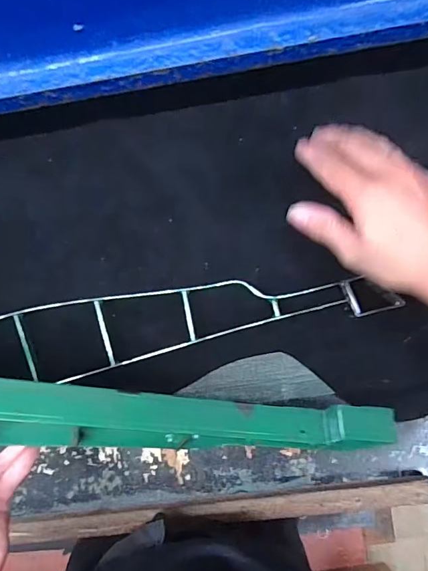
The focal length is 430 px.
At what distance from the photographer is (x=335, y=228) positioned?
387 millimetres

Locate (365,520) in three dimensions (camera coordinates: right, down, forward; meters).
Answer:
(0.511, 0.789, 1.344)

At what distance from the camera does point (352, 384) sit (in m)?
0.50

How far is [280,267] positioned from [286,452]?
0.22m

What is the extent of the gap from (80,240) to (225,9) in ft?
0.84

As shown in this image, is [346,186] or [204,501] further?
[204,501]

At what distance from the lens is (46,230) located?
19.84 inches

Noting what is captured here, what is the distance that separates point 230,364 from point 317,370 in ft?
0.33

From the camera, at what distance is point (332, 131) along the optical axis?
42.6 centimetres

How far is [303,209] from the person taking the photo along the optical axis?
1.286 feet

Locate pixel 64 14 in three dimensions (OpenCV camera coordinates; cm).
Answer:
(-11.5, -19.9, 36.9)

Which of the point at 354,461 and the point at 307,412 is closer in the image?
the point at 307,412

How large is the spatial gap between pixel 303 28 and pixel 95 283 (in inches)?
12.13

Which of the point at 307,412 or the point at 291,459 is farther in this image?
the point at 291,459

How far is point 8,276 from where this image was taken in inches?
19.64

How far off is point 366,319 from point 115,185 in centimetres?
31.8

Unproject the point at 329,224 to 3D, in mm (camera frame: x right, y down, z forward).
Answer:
(97, -46, 389)

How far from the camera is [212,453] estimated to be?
503 millimetres

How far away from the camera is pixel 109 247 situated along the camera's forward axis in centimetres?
50.6

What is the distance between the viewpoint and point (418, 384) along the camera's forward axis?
49.6cm

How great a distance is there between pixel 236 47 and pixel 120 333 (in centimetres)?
29.2
